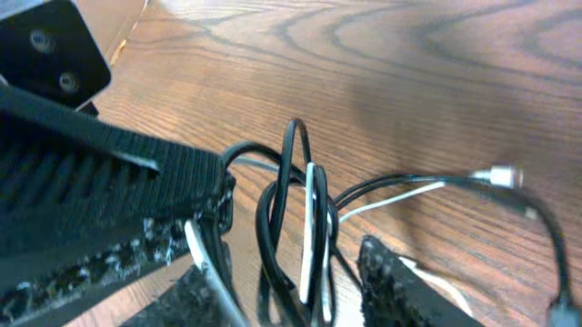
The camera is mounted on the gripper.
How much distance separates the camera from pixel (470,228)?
224mm.
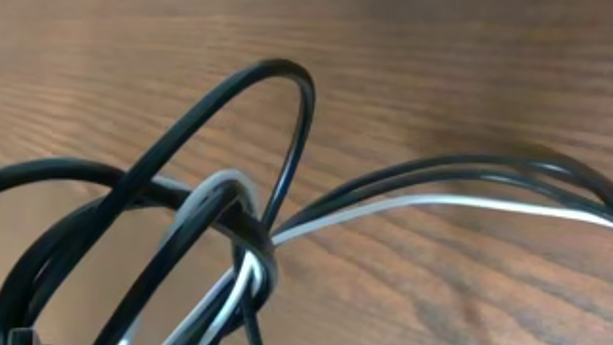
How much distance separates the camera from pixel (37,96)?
574mm.
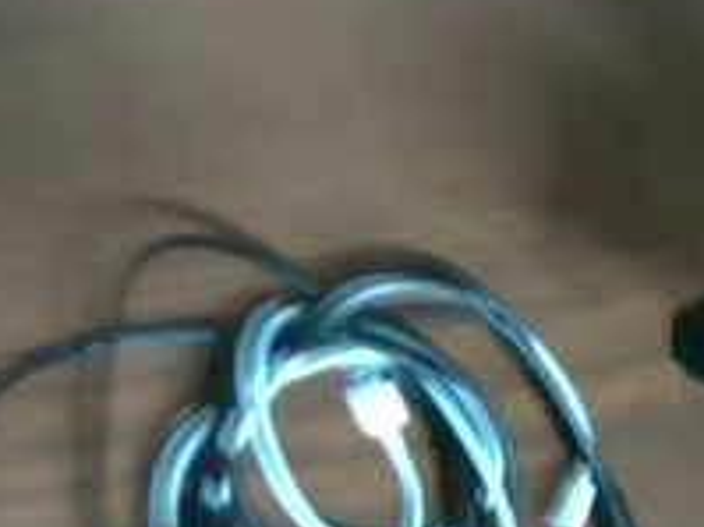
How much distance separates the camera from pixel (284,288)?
374mm.
